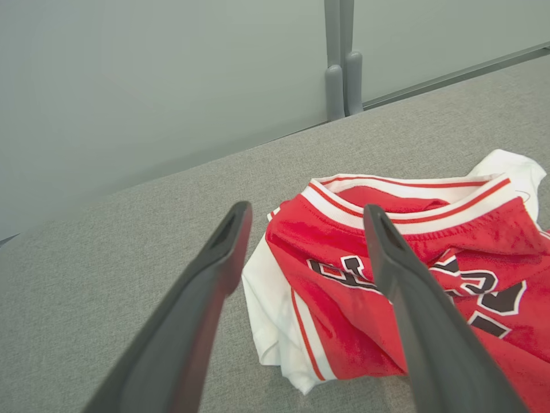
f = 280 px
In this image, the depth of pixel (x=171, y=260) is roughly twenty-eight centimetres.
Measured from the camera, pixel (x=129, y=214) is thirty-two centimetres away.
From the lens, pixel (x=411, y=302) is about seven centimetres away.
